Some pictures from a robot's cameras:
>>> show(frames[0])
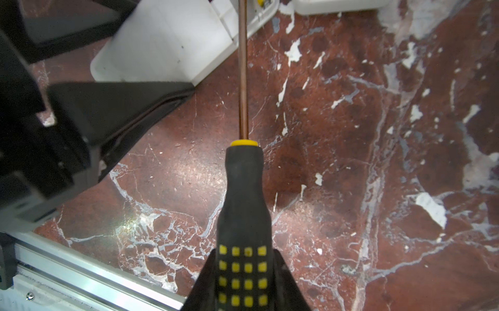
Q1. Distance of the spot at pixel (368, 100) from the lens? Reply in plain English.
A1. 0.111 meters, roughly.

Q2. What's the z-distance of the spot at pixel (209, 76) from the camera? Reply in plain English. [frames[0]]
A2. Approximately 0.126 meters.

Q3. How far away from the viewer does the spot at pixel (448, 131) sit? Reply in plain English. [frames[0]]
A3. It's 0.106 meters away.

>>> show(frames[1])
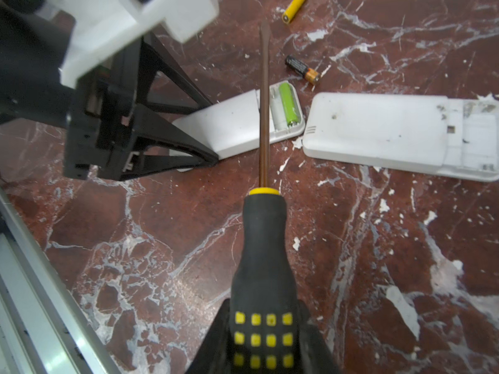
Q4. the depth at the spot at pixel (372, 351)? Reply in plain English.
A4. Depth: 0.123 meters.

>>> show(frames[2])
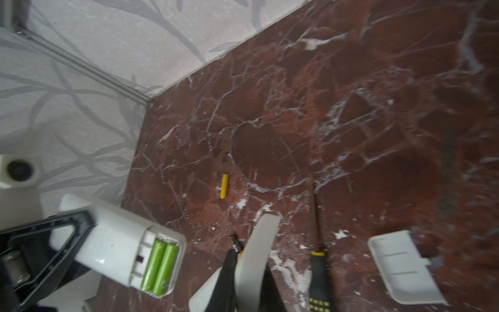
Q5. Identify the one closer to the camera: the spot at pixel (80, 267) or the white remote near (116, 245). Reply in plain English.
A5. The white remote near (116, 245), it seems.

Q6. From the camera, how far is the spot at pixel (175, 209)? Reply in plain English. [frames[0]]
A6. I'd estimate 0.155 meters.

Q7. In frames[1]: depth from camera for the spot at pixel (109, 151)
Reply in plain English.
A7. The camera is 0.138 meters from the spot at pixel (109, 151).

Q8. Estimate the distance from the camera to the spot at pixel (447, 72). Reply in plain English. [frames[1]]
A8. Maybe 0.166 meters.

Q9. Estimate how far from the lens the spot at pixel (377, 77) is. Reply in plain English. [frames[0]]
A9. It's about 0.107 meters away.

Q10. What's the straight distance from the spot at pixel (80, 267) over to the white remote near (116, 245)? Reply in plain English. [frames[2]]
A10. Just about 0.073 meters.

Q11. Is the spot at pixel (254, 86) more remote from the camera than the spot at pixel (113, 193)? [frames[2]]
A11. No.

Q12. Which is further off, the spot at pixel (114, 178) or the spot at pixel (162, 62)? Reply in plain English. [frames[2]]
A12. The spot at pixel (114, 178) is further away.

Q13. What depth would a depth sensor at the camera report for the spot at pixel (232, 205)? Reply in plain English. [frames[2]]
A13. Approximately 0.325 meters.

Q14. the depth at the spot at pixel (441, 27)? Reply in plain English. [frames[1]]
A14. Somewhere near 0.182 meters.

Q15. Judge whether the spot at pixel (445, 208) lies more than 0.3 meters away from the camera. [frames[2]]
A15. No.

